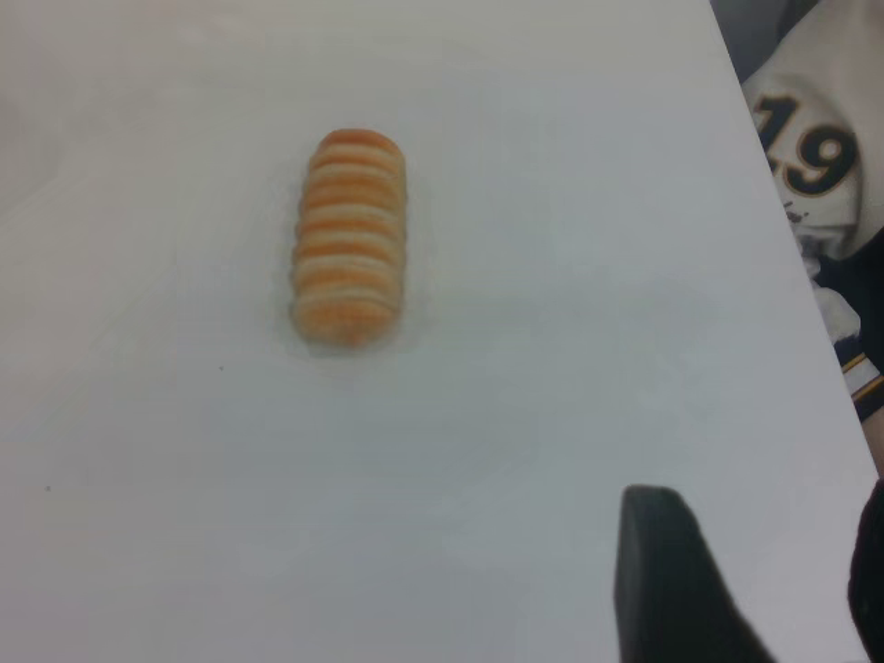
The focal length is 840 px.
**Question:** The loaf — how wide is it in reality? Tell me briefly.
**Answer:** Somewhere near 2.5in.

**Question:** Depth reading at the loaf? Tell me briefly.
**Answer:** Roughly 18.4in.

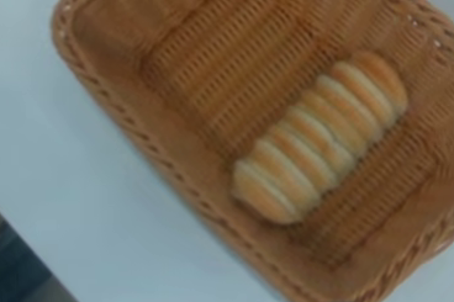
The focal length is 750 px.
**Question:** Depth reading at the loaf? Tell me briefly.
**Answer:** Roughly 20.4in.

